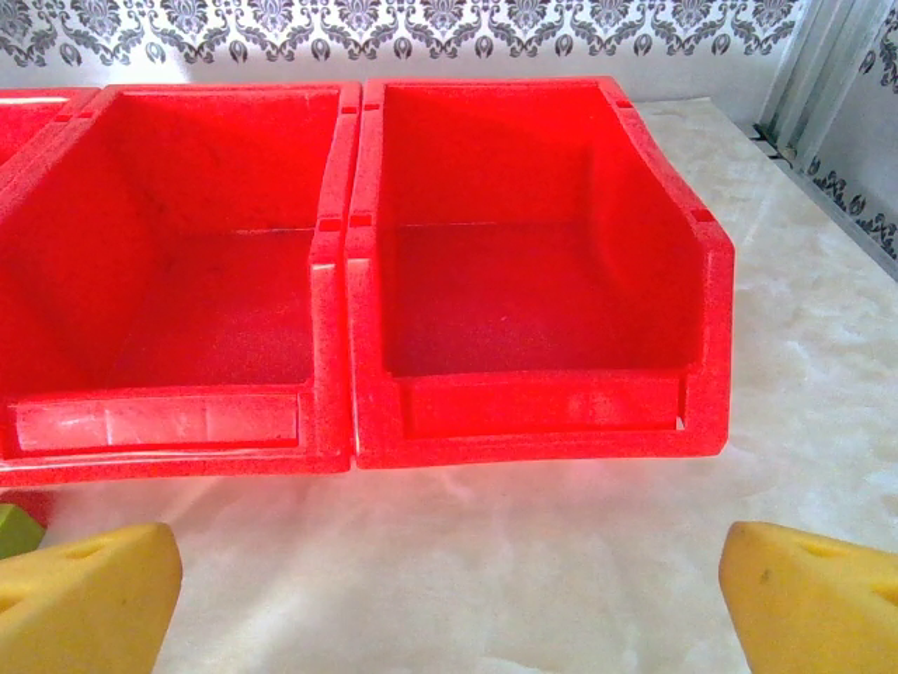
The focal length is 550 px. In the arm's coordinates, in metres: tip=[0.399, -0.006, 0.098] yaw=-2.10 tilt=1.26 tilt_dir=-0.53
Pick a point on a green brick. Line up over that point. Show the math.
Green brick: pixel (20, 532)
Spot straight below the gripper: below the image
Error right in the image: about -0.140 m
Error up in the image: about 0.044 m
Image right, in the arm's axes = (cos(yaw), sin(yaw)) = (cos(-2.10), sin(-2.10)) = (-0.505, -0.863)
Image up, in the arm's axes = (-sin(yaw), cos(yaw)) = (0.863, -0.505)
Move = error right * image right + error up * image up = -0.140 * (-0.505, -0.863) + 0.044 * (0.863, -0.505) = (0.109, 0.099) m
New position = tip + move = (0.399, -0.006) + (0.109, 0.099) = (0.508, 0.093) m
Length of the move = sqrt(0.109^2 + 0.099^2) = 0.147 m
Lined up before the move (within 0.02 m)? 0.147 >= 0.02, so no
